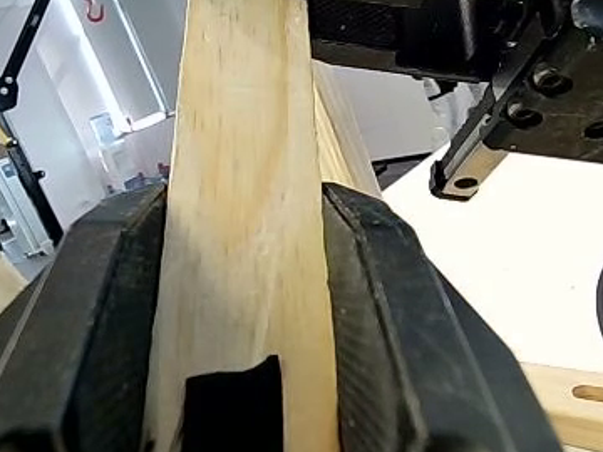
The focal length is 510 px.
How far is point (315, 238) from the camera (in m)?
0.083
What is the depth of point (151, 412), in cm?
6.8
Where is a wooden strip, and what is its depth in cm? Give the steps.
Pixel: (242, 293)
Opposite edges: (164, 247), (321, 235)
Size in pixels = √((321 − 164)² + (247 − 235)²) = 157 px
Actual size ≈ 2.5 cm
Depth = focal length × actual size ÷ size in pixels = 510 × 2.5 ÷ 157 = 8.1 cm
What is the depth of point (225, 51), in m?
0.103
